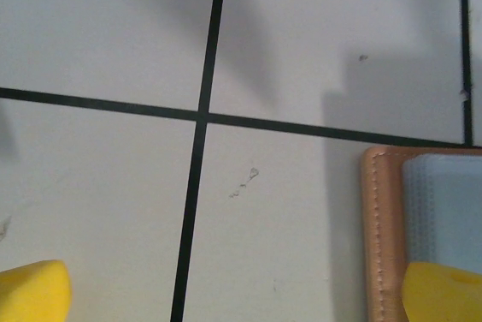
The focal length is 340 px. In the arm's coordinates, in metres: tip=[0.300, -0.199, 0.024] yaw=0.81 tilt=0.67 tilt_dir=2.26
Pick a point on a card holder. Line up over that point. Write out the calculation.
Card holder: at (437, 213)
Spot straight below the gripper: (230, 270)
Gap right in the picture ≈ 0.066 m
Gap up in the picture ≈ 0.017 m
Picture right, in the arm's axes = (cos(yaw), sin(yaw)) = (cos(0.81), sin(0.81)) = (0.689, 0.724)
Picture up, in the arm's axes = (-sin(yaw), cos(yaw)) = (-0.724, 0.689)
Move = gap right * picture right + gap up * picture up = 0.066 * (0.689, 0.724) + 0.017 * (-0.724, 0.689) = (0.033, 0.059) m
New position = tip + move = (0.300, -0.199) + (0.033, 0.059) = (0.333, -0.140) m
Length of the move = sqrt(0.033^2 + 0.059^2) = 0.068 m
Lined up before the move (within 0.02 m)? 0.068 >= 0.02, so no
